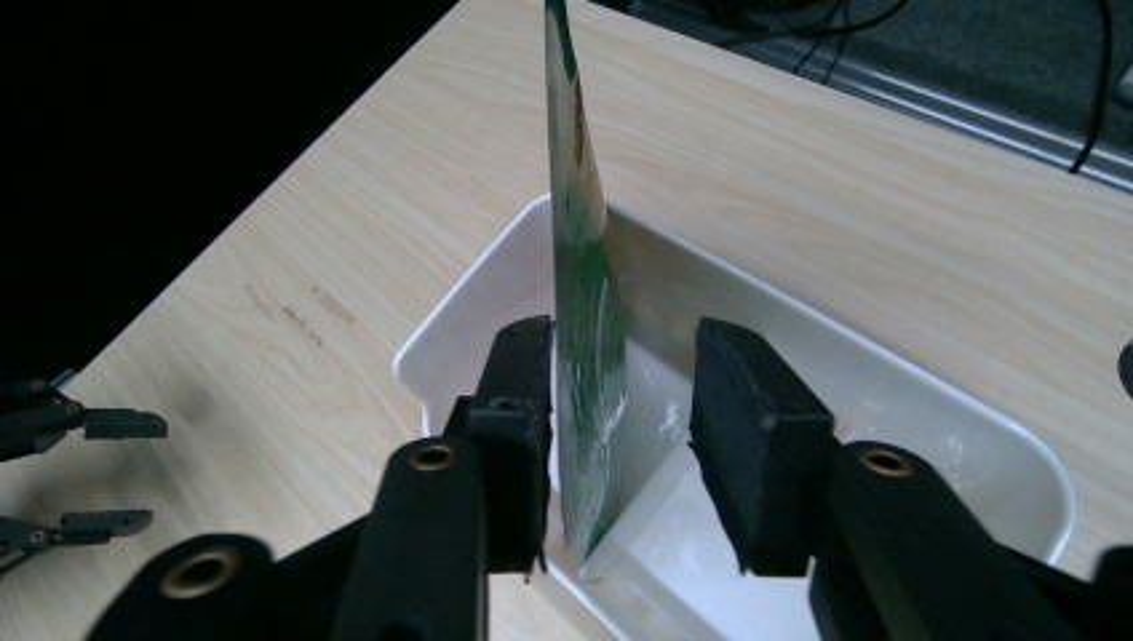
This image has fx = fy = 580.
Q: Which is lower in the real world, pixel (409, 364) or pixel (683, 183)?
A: Of pixel (409, 364) and pixel (683, 183), pixel (683, 183) is lower.
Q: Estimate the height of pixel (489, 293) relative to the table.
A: Relative to the table, the height of pixel (489, 293) is 7.7 centimeters.
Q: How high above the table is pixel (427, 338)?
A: Relative to the table, the height of pixel (427, 338) is 9.0 centimeters.
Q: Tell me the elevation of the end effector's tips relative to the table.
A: To bring its tips level with the table, the hand must descend 20.5 centimeters.
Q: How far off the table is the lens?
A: The lens's height over the table is 30.9 centimeters.
